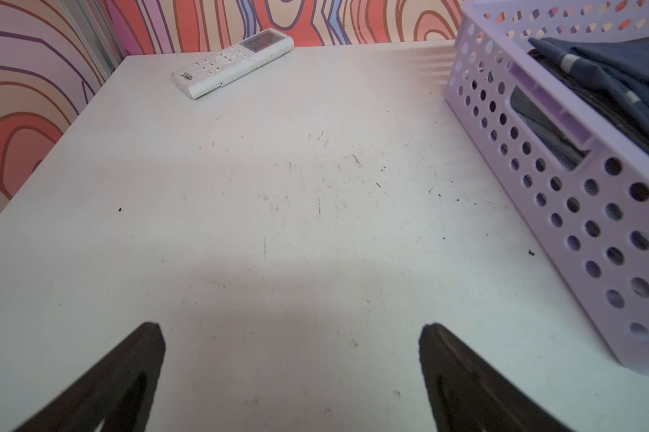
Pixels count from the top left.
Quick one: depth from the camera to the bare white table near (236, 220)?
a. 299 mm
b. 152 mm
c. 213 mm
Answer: c
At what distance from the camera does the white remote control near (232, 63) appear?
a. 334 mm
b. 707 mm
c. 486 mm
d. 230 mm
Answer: a
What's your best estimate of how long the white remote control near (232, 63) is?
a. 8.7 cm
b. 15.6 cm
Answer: b
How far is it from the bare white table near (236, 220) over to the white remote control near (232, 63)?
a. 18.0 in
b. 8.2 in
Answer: b
